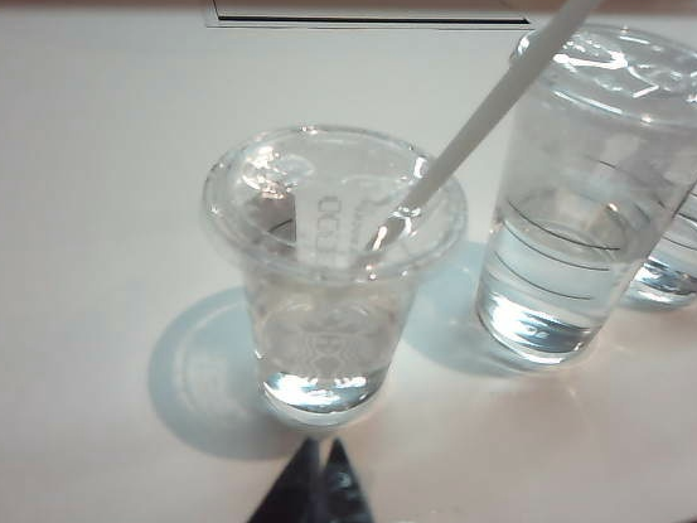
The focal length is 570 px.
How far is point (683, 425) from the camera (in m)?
0.277
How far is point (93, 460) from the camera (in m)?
0.230
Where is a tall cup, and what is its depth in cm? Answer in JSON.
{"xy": [622, 124], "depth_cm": 19.9}
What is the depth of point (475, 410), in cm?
26.9
